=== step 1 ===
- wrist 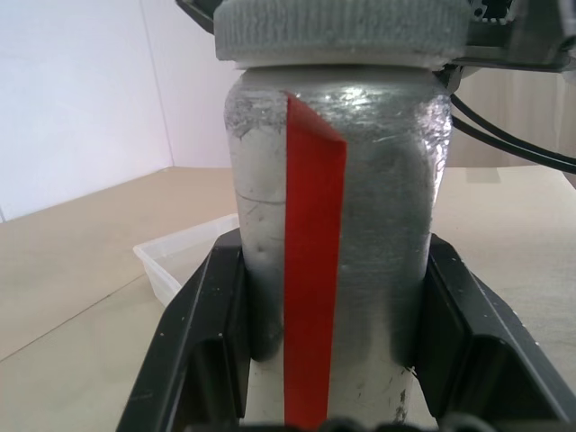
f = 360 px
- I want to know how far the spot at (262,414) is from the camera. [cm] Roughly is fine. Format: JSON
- {"result_cm": 8}
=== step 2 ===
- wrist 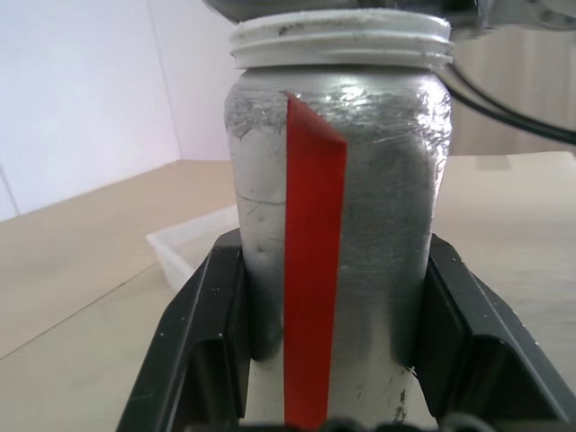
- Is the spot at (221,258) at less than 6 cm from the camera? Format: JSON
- {"result": false}
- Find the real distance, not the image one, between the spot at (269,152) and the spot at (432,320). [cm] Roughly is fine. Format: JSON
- {"result_cm": 5}
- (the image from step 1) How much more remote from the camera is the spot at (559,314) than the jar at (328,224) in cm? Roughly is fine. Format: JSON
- {"result_cm": 19}
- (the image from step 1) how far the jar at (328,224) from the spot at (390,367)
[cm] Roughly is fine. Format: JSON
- {"result_cm": 4}
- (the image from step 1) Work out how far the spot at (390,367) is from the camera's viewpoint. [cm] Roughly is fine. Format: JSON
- {"result_cm": 7}
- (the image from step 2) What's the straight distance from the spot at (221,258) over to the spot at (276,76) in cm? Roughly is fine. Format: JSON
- {"result_cm": 4}
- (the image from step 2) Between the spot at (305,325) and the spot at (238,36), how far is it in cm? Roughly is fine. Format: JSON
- {"result_cm": 6}
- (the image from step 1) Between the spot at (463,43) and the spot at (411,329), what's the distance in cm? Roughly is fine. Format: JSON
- {"result_cm": 6}
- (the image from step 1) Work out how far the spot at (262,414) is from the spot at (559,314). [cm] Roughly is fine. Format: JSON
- {"result_cm": 26}
